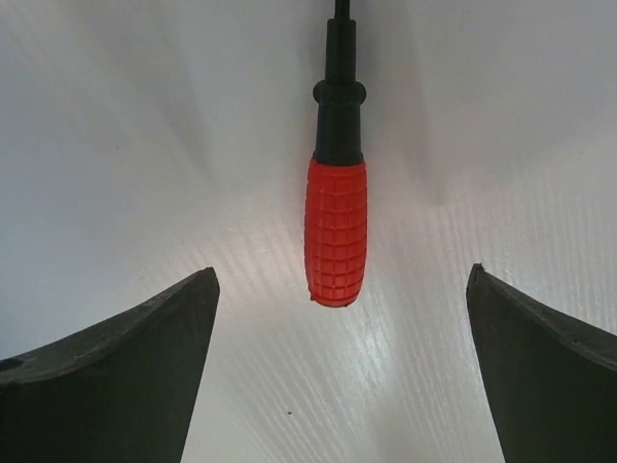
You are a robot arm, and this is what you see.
Which is nearer to the camera, would you say: the spot at (x=57, y=450) or the spot at (x=595, y=12)? spot at (x=57, y=450)
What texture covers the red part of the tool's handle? a grid of raised bumps
Please tell me the depth of the spot at (x=368, y=136) as seen from the camera. In inches, please. Round it. Just the number. 6
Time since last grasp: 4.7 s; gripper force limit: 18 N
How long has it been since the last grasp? 4.7 s
How far is the screwdriver near (x=335, y=229) from where the picture was taken (inches)? Round it. Just the number. 6
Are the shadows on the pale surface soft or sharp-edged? soft
Which has the larger distance to the camera, the spot at (x=225, y=356) or the spot at (x=58, y=47)? spot at (x=225, y=356)
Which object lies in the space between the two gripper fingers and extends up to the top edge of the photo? the red and black tool
